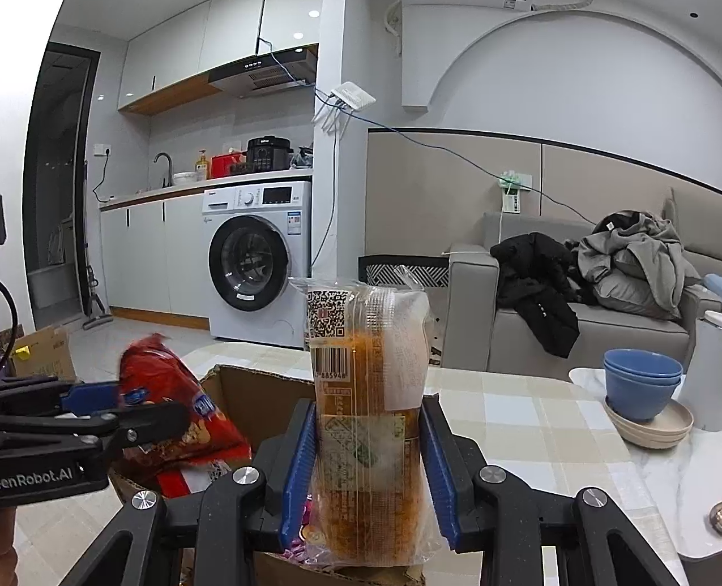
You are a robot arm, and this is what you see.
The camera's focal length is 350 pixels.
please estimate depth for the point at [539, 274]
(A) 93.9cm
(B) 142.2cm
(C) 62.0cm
(B)

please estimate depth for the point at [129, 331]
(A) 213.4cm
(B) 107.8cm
(A)

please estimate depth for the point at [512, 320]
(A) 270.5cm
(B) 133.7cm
(B)

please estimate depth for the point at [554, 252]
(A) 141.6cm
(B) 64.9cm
(A)

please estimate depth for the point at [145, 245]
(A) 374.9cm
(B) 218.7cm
(B)

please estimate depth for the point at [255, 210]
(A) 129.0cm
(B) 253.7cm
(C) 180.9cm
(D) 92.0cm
(C)

